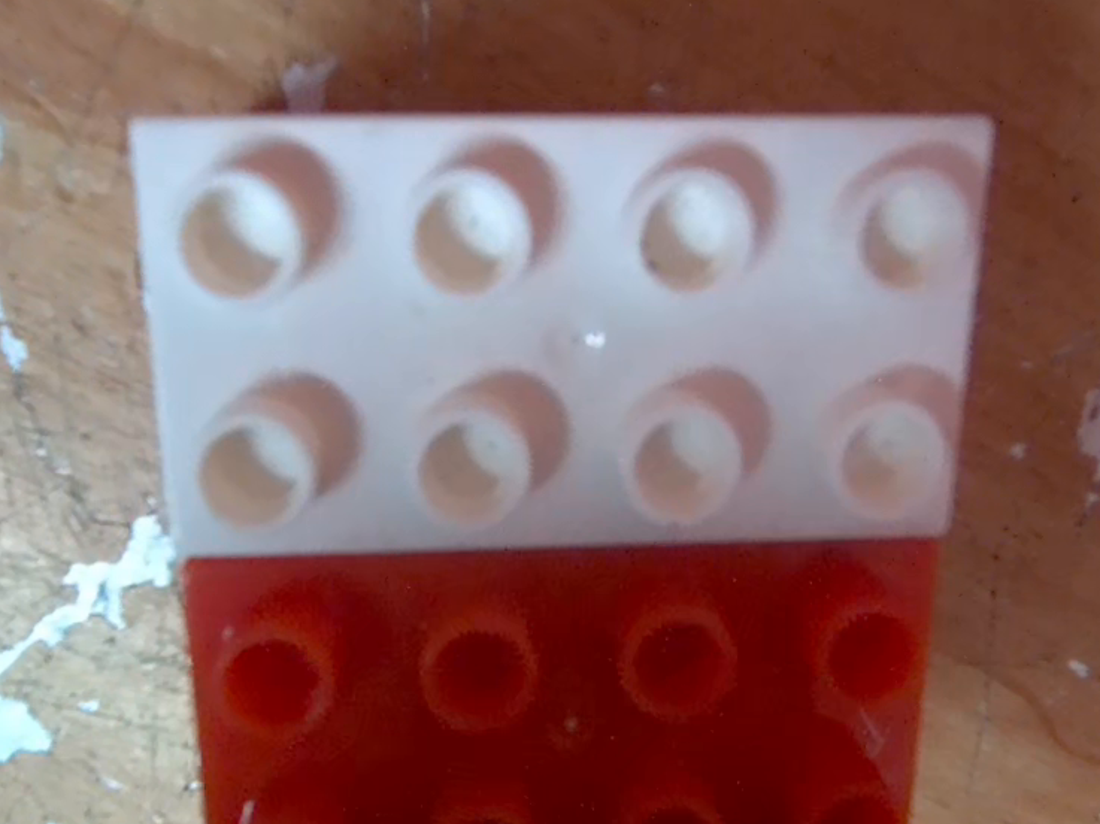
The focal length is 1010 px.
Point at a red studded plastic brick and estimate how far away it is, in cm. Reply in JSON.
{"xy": [485, 732], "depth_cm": 8.3}
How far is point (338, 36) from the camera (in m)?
0.11
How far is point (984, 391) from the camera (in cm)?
12.5
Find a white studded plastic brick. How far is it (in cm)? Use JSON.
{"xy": [505, 335], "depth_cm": 7.6}
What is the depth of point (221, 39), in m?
0.11
